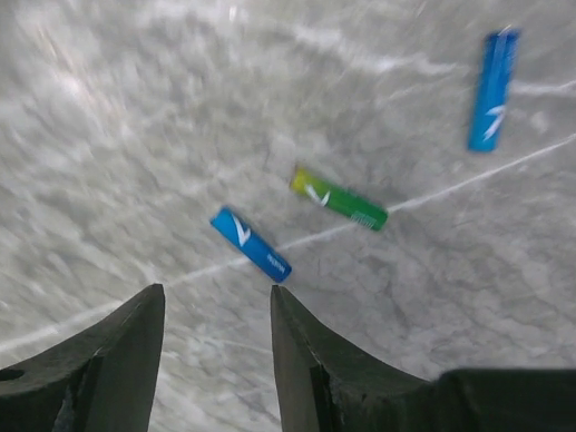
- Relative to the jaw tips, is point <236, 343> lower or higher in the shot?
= lower
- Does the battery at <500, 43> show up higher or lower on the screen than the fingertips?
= higher
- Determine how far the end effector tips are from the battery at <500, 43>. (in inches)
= 5.4
